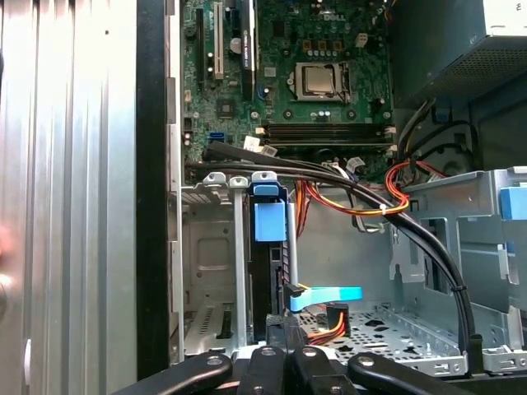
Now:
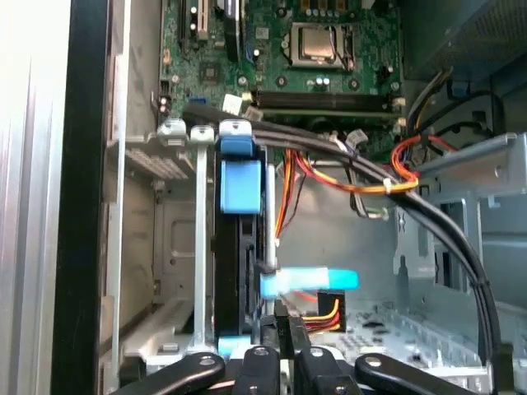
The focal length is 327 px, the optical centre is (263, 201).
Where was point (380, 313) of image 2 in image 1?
[380, 313]
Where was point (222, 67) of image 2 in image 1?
[236, 103]
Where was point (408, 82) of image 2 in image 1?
[398, 110]
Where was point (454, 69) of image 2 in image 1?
[437, 99]
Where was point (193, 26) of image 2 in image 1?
[210, 69]
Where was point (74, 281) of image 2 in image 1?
[150, 302]
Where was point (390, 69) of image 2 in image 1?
[382, 101]
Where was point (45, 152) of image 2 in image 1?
[83, 182]
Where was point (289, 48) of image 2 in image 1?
[294, 85]
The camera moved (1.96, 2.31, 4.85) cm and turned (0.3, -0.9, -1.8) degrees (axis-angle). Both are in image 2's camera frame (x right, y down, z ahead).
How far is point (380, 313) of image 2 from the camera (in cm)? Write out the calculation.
In image 1: (380, 313)
Lens distortion: small
Without the rotation = (380, 313) rotated by (-0.3, 0.9, 1.8) degrees = (382, 319)
Disparity in y = 319 − 313 = 6 px, too small to triangulate
Estimated depth ≈ 30.8 cm
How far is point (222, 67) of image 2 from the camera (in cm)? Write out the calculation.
In image 1: (236, 103)
Lens distortion: small
Without the rotation = (236, 103) rotated by (-0.3, 0.9, 1.8) degrees = (244, 104)
Disparity in y = 104 − 67 = 37 px
Pixels from centre = 104 − 201 = -97 px
Depth = (focal length × move down − pixels from centre × move ahead) / disparity = (327 × 2.31 − (-97) × 4.85) / 37 = (755.37 − (-470.45)) / 37 = 1225.82 / 37 = 33.1 cm
